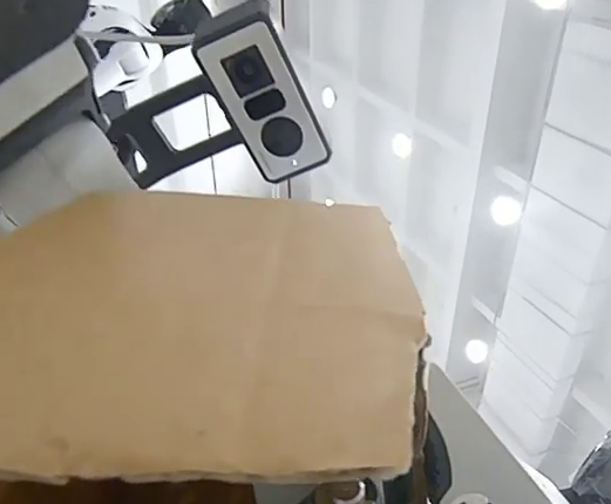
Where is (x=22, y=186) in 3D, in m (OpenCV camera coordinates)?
(-0.079, -0.017, 0.179)

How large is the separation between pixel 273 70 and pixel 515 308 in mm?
5586

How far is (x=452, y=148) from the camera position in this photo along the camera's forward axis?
6025mm

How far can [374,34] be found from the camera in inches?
272.24

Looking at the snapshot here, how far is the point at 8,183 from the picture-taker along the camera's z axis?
0.575 ft

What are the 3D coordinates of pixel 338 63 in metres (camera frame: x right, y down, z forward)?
(0.433, -2.297, 7.547)

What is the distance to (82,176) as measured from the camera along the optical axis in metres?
0.19

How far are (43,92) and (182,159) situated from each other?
0.13 m

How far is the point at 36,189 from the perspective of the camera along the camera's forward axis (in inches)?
7.19

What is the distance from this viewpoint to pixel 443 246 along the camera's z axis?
6304 mm

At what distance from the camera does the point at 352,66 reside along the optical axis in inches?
288.30

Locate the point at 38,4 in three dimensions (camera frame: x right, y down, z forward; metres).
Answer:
(-0.058, -0.054, 0.146)

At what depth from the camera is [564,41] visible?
4.78 metres

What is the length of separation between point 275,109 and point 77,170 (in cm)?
9.6

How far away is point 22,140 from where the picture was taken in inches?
6.64
